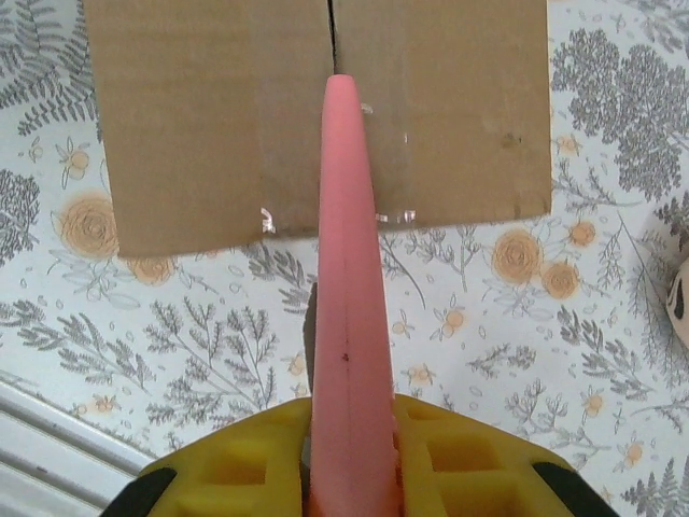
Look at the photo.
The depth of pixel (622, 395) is 13.2 inches.
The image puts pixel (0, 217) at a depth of 10.3 inches.
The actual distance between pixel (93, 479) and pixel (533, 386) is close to 12.6 inches.
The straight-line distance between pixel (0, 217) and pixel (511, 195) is 11.7 inches.
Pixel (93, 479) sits 11.0 inches from the camera.
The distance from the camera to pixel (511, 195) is 5.4 inches.
